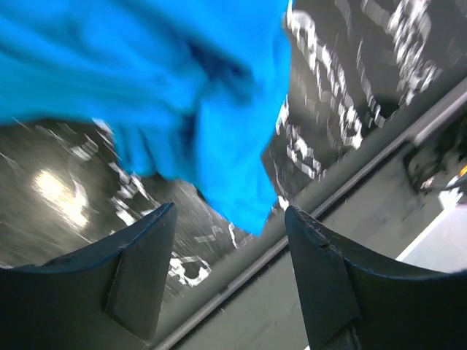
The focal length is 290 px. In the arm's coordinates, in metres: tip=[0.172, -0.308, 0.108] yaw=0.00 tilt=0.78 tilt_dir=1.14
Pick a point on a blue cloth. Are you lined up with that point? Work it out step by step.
Blue cloth: at (185, 76)
Where the gripper would land if it went straight down: (198, 190)
Offset right in the image ≈ -0.011 m
Offset up in the image ≈ 0.075 m
Image right, in the arm's axes = (cos(yaw), sin(yaw)) = (cos(0.00), sin(0.00)) = (1.000, 0.000)
Image up, in the arm's axes = (-sin(yaw), cos(yaw)) = (0.000, 1.000)
Move = offset right × image right + offset up × image up = -0.011 × (1.000, 0.000) + 0.075 × (0.000, 1.000) = (-0.011, 0.075) m
New position = tip + move = (0.172, -0.308) + (-0.011, 0.075) = (0.161, -0.233) m
Length of the move = √((-0.011)² + 0.075²) = 0.076 m
Lined up (within 0.02 m)? 0.076 ≥ 0.02, so no
